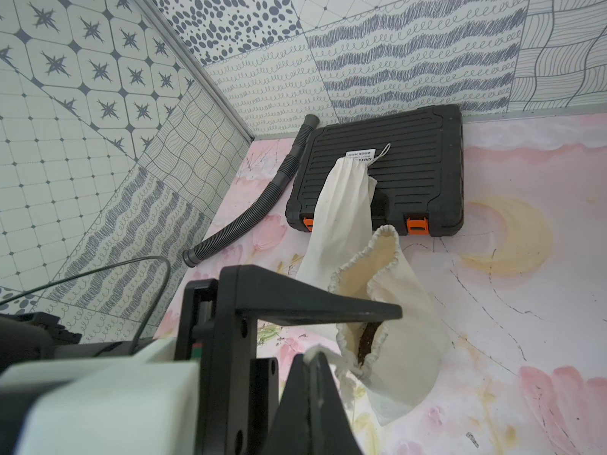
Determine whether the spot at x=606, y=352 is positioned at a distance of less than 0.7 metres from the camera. Yep.
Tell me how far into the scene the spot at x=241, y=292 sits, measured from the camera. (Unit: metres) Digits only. 0.115
